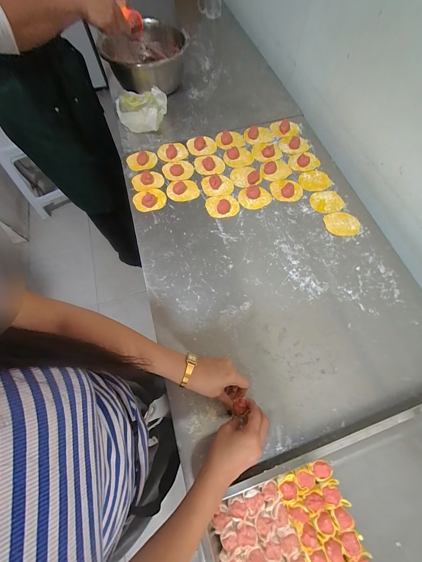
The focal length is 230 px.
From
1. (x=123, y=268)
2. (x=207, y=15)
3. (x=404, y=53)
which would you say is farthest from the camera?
(x=123, y=268)

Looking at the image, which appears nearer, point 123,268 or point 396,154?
point 396,154

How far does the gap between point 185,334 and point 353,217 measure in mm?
519

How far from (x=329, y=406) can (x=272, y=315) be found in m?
0.20

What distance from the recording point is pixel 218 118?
749 mm

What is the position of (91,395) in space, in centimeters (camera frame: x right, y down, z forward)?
(-11.0, 10.6, 21.1)

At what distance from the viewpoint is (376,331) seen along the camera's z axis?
1.599ft

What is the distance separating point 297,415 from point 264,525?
168mm

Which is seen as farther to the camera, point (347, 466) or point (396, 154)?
point (396, 154)

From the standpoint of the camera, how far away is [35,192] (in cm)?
148.1

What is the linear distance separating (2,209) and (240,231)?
1.65 m

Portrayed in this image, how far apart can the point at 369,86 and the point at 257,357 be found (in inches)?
28.04

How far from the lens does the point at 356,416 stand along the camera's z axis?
0.43 metres

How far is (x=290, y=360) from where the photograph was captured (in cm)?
47.1

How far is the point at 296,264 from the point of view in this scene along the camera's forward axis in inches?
21.64

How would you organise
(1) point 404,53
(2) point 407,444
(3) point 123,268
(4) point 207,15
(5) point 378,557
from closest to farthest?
(5) point 378,557, (2) point 407,444, (1) point 404,53, (4) point 207,15, (3) point 123,268

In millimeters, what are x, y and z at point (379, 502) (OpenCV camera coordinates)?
(283, 374, 386)

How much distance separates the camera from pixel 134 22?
2.075ft

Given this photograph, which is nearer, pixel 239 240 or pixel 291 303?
pixel 291 303

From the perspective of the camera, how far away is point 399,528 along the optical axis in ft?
1.23

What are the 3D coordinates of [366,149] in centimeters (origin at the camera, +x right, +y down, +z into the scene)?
(41.1, -34.8, 60.7)

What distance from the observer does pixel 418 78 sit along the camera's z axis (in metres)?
0.47

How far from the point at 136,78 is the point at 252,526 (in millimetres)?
1147
